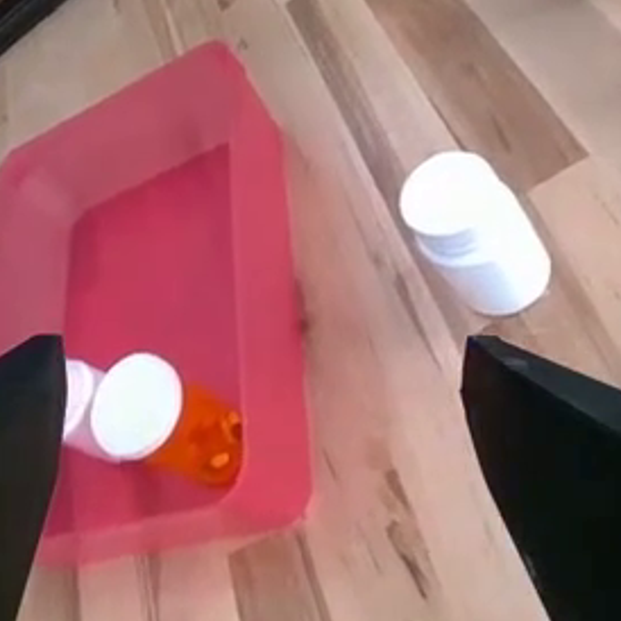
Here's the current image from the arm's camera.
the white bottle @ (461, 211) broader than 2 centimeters yes
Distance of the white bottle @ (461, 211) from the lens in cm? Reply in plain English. Estimated at 26.2 centimeters.
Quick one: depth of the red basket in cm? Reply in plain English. Approximately 46.4 centimeters.
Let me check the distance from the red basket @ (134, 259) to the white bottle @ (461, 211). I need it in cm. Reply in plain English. Roughly 24.4 centimeters.
